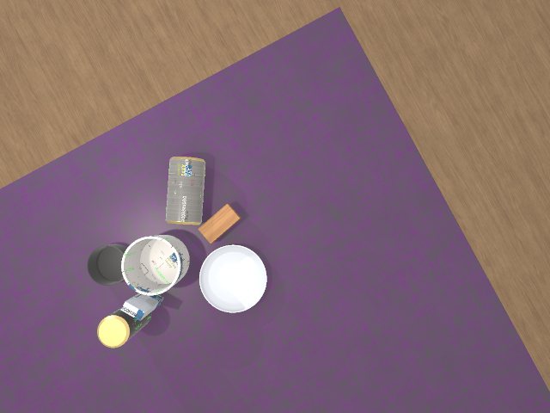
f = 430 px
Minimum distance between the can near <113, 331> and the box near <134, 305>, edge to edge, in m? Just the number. 0.008
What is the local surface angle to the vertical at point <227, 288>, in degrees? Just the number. 90
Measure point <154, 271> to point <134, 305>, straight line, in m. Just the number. 0.125
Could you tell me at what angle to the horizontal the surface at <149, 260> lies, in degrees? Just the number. 0
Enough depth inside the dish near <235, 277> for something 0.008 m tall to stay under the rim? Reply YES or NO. YES.
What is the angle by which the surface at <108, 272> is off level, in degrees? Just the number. 0
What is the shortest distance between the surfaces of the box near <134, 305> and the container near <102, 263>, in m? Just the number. 0.042
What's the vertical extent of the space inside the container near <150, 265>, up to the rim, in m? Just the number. 0.087
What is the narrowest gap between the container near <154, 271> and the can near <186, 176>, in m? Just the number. 0.024
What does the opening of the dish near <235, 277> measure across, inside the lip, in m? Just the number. 0.124
